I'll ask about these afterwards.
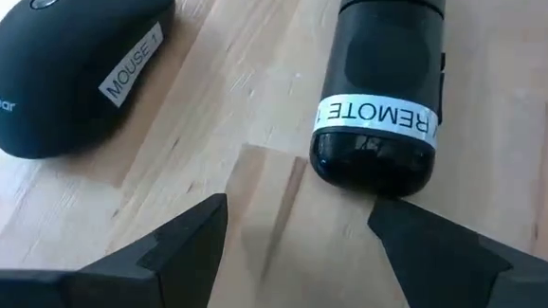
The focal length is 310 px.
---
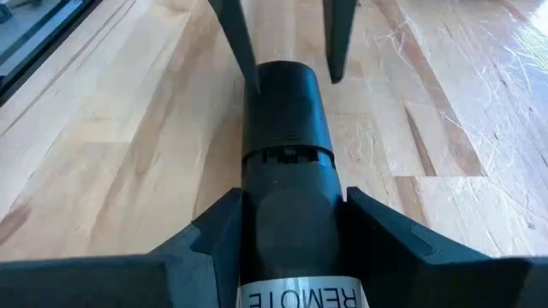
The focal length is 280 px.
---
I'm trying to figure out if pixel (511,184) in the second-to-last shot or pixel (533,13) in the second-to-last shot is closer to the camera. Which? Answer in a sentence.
Comparing pixel (511,184) in the second-to-last shot with pixel (533,13) in the second-to-last shot, the nearer to the camera is pixel (511,184) in the second-to-last shot.
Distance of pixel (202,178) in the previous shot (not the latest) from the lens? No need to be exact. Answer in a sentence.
From where the picture was taken, pixel (202,178) in the previous shot (not the latest) is about 12 centimetres away.
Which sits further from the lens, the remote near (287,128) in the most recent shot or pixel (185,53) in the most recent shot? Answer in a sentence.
Seen from the camera, of pixel (185,53) in the most recent shot and the remote near (287,128) in the most recent shot the further one is pixel (185,53) in the most recent shot.
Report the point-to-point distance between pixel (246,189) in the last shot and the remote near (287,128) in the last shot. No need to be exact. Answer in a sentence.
The vector from pixel (246,189) in the last shot to the remote near (287,128) in the last shot has a length of 3 centimetres.
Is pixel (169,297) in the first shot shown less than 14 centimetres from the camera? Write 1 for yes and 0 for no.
1
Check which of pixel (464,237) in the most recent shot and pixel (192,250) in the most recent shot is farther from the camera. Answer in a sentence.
Given pixel (464,237) in the most recent shot and pixel (192,250) in the most recent shot, the farther one from the lens is pixel (464,237) in the most recent shot.
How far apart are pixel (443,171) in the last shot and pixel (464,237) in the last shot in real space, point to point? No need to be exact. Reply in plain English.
Straight-line distance, pixel (443,171) in the last shot to pixel (464,237) in the last shot: 3 centimetres.
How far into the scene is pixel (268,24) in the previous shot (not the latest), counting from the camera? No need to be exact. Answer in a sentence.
From the lens, pixel (268,24) in the previous shot (not the latest) is about 15 centimetres away.
